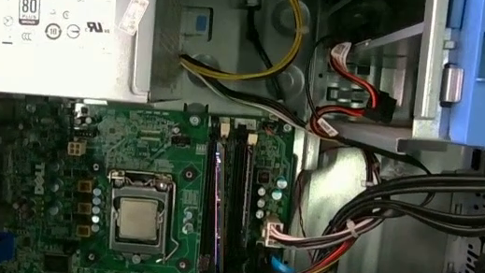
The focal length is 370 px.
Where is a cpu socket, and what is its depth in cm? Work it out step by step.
Position in the image: (143, 196)
Endpoints: (137, 253), (143, 172)
Span in pixels = sqrt((143 - 137)^2 + (253 - 172)^2) = 81 px
Physical span ≈ 6.6 cm
Depth = focal length * physical span / span in pixels = 370 * 6.6 / 81 = 30.1 cm
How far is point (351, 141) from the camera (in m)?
0.225
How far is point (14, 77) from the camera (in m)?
0.152
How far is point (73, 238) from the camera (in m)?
0.304
